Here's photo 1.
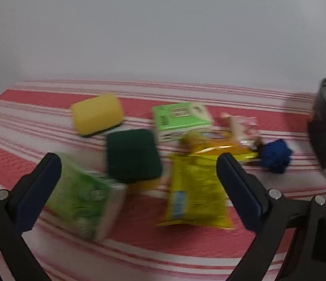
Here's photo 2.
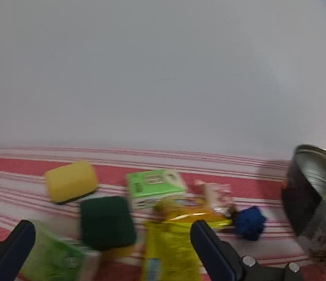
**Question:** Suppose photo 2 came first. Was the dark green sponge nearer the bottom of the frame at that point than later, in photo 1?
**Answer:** yes

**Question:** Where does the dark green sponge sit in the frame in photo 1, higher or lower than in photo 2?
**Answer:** higher

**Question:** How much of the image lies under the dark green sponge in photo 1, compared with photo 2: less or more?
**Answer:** more

